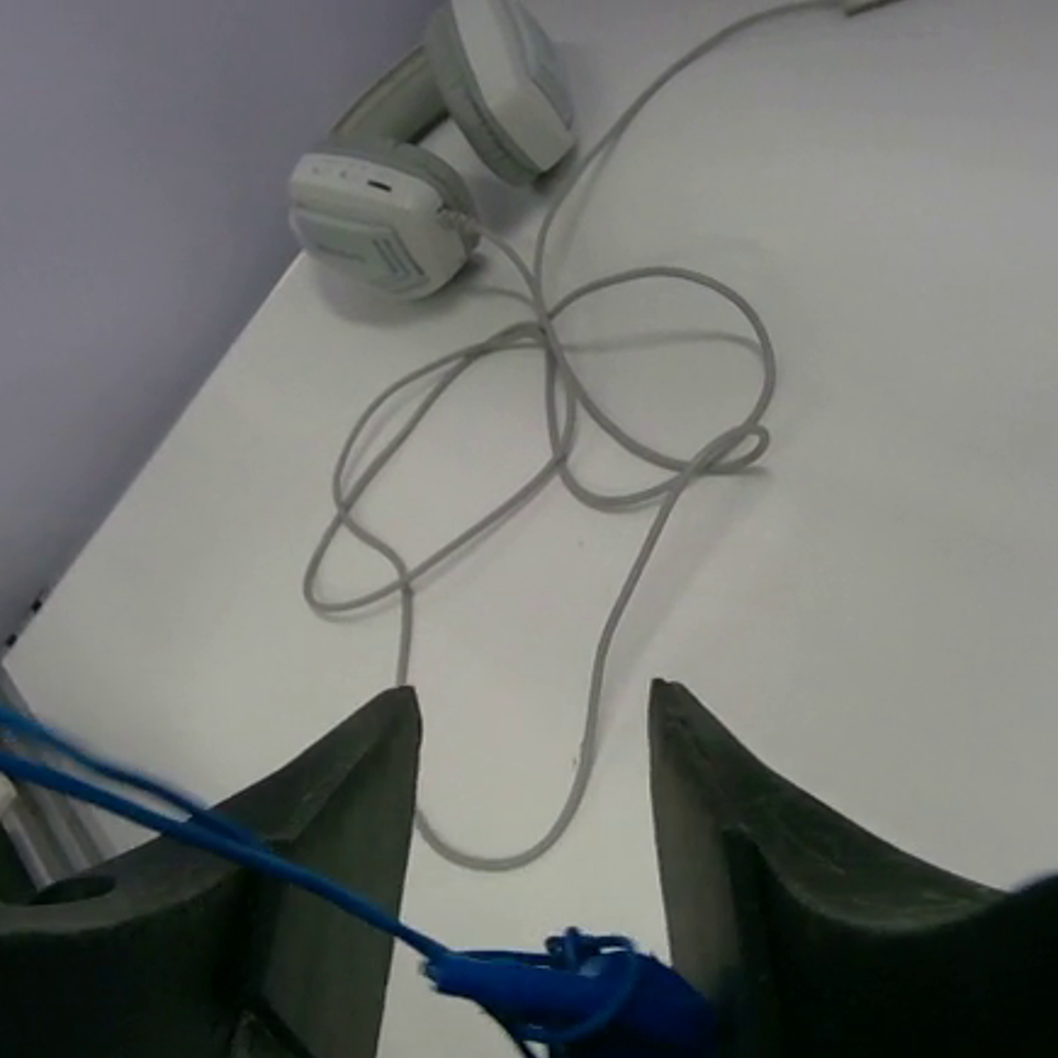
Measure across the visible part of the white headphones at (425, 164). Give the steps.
Actual size ≈ 16.7 cm
Opposite edges: (335, 264), (545, 35)
Apparent size = √((545 - 335)² + (264 - 35)²) = 311 px
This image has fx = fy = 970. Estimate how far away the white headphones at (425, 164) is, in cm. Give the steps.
Depth = focal length × actual size / apparent size = 970 × 16.7 / 311 = 52.1 cm
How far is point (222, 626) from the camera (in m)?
0.53
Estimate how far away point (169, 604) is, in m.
0.57
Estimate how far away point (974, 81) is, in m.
0.42
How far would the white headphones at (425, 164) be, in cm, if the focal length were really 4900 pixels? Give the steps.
Depth = focal length × actual size / apparent size = 4900 × 16.7 / 311 = 263.1 cm
